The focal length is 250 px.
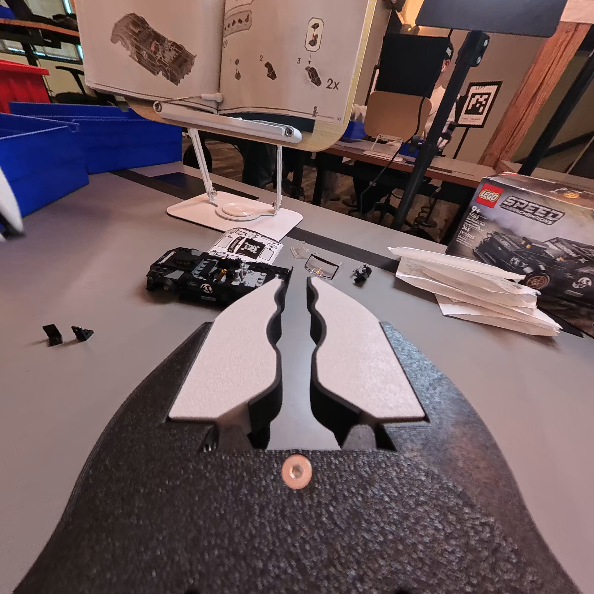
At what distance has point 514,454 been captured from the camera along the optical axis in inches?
7.87

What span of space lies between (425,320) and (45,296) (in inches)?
17.00

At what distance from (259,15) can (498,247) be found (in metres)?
0.452

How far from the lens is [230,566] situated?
0.039 m

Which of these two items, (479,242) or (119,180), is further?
(119,180)

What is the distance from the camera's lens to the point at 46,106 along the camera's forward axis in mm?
580

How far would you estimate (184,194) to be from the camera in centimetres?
53.9

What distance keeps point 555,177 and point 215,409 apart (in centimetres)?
209.2

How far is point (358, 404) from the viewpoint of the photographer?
66mm

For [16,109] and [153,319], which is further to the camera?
[16,109]

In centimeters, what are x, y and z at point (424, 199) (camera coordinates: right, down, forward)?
(178.9, -136.4, 349.4)

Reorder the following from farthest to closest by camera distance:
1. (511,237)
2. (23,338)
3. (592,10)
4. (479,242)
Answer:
(592,10), (479,242), (511,237), (23,338)

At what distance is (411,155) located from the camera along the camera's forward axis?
1.575 meters

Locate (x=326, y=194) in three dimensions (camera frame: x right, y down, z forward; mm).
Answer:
(290, -999, 2419)

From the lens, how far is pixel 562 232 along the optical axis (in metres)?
0.328

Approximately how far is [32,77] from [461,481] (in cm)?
104.0

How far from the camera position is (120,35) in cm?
32.2
